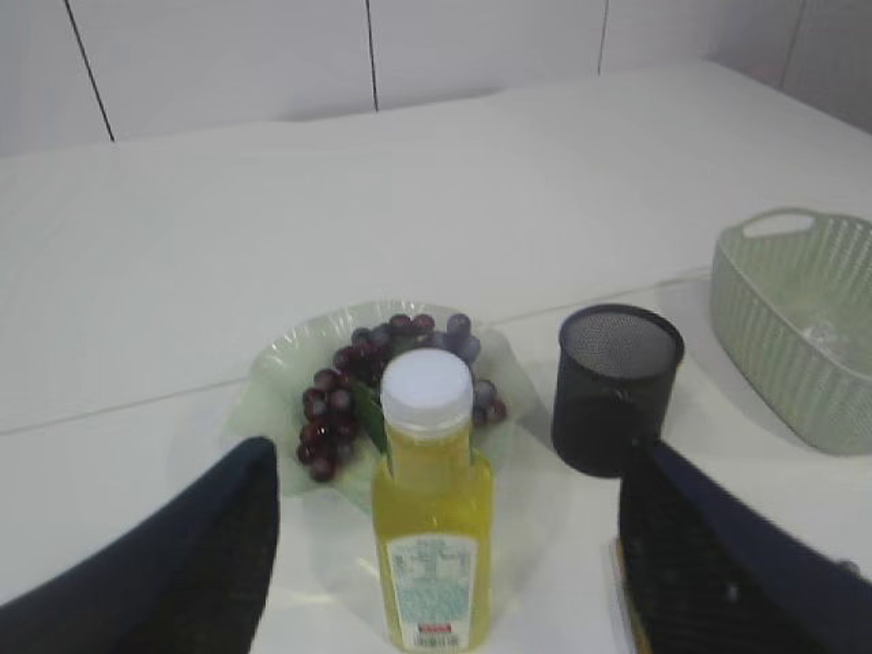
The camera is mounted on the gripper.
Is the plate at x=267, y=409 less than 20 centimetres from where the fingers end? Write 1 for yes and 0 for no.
0
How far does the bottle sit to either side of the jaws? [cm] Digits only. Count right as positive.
-0.6
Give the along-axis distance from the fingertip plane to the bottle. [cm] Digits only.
15.2
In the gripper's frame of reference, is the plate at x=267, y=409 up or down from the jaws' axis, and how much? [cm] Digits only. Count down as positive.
18.2
